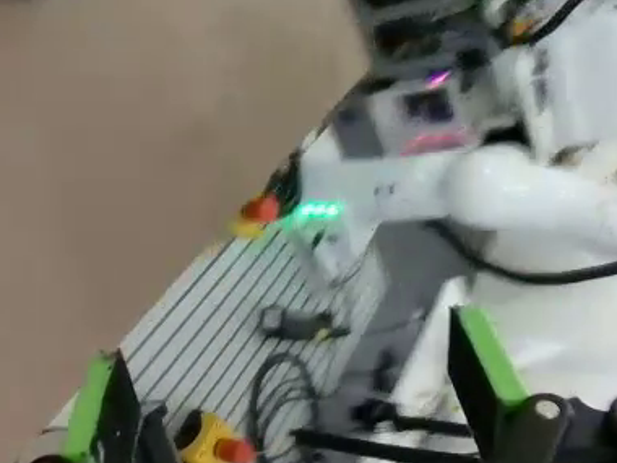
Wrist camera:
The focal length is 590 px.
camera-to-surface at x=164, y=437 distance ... 72.6 cm
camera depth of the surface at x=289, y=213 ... 100.0 cm
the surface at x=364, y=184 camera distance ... 98.4 cm
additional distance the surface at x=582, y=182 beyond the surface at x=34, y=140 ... 28.8 cm
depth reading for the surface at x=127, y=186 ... 59.4 cm
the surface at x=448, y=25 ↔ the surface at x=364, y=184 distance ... 200.4 cm
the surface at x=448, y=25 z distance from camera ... 266.8 cm
